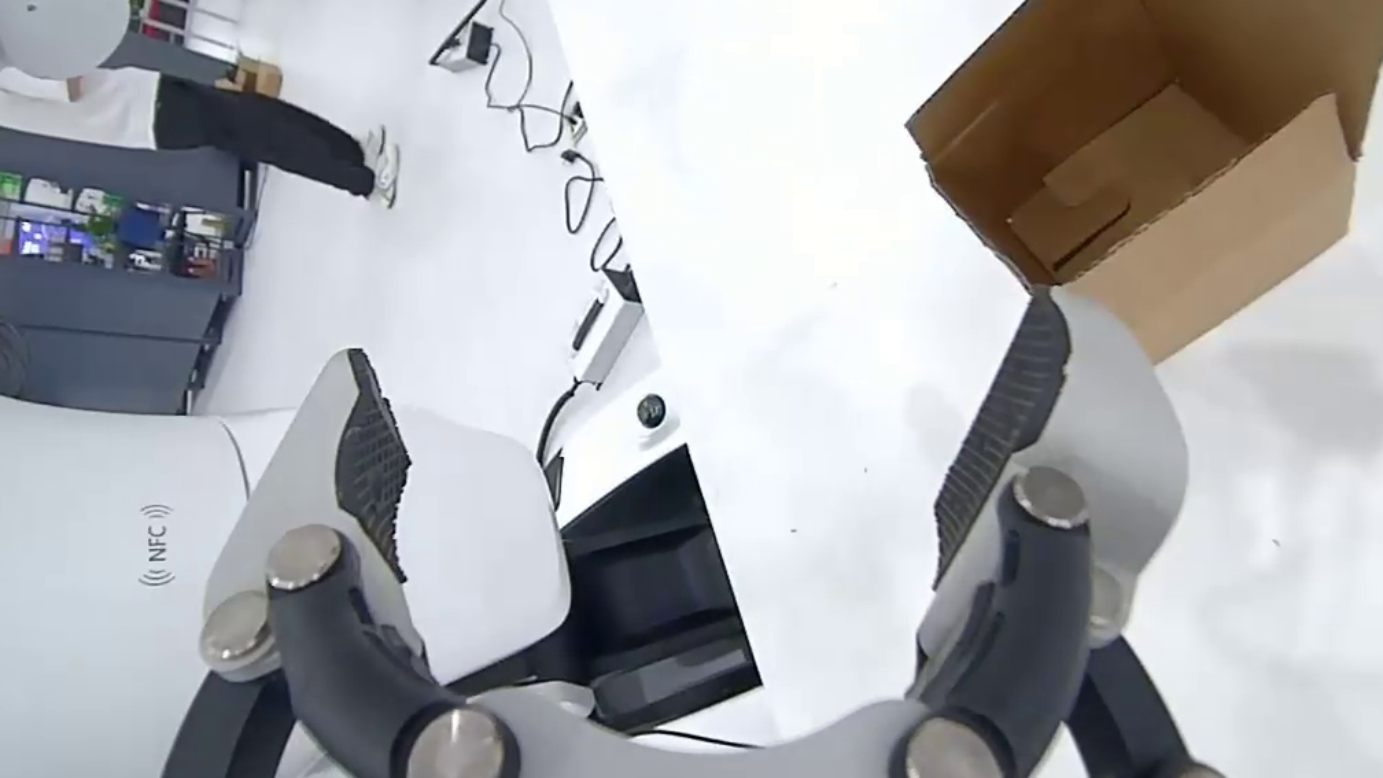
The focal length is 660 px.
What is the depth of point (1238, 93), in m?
0.180
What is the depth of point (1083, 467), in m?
0.077
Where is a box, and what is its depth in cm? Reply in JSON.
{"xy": [1151, 137], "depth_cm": 23.3}
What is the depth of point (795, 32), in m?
0.375
